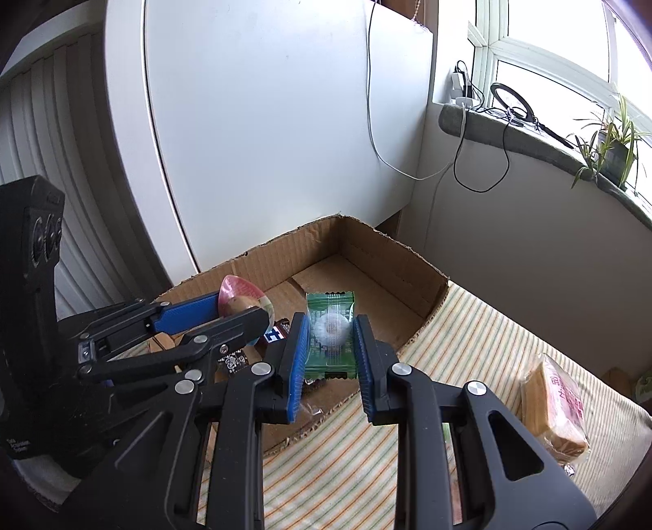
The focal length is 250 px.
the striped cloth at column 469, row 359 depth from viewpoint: 22.3 centimetres.
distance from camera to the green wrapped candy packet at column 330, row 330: 12.1 centimetres.
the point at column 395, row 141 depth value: 50.3 centimetres.
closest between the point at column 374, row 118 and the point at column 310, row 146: The point at column 310, row 146.
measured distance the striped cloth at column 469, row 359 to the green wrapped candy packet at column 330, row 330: 19.6 centimetres.
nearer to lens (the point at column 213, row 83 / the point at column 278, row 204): The point at column 213, row 83.
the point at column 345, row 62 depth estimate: 29.8 centimetres.
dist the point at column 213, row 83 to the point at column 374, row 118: 31.4 centimetres.
